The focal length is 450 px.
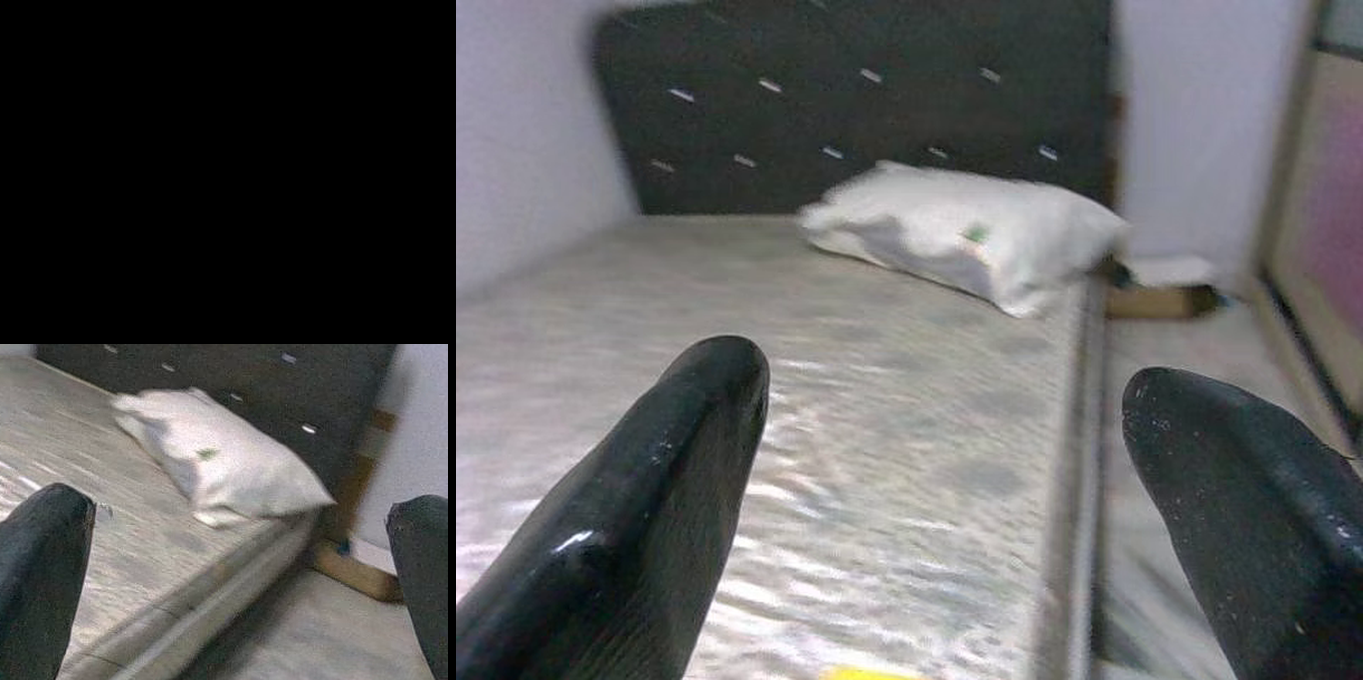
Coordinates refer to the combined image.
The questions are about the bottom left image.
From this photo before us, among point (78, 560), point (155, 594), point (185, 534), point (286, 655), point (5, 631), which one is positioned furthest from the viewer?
point (286, 655)

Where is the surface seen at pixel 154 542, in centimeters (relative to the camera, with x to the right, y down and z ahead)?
(-12.8, 5.7, 83.6)

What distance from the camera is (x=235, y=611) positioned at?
95.2cm

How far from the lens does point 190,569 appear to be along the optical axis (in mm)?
801

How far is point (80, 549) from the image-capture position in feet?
0.304

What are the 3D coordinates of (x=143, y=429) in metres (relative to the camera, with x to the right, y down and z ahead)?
(-0.220, -0.228, 1.221)

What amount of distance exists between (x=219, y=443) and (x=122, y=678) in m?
0.588

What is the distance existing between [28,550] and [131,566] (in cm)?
70.0

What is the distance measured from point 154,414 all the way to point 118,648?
2.403 feet

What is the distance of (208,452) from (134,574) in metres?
0.387

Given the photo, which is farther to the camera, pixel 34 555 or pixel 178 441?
pixel 178 441

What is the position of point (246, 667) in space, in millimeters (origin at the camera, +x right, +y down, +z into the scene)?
(51, 354, 1053)

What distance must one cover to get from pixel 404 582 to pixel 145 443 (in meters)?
1.159

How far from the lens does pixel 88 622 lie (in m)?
0.613

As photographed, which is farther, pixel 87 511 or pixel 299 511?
pixel 299 511

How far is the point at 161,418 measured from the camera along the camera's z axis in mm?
1172

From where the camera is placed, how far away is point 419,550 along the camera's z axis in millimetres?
92

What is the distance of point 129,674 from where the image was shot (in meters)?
0.638

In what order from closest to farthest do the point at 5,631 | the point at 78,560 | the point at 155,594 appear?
the point at 5,631
the point at 78,560
the point at 155,594

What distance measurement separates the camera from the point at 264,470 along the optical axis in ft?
3.374

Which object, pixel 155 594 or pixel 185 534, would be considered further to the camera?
pixel 185 534

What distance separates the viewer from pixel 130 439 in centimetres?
124.5

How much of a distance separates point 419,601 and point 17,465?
947mm
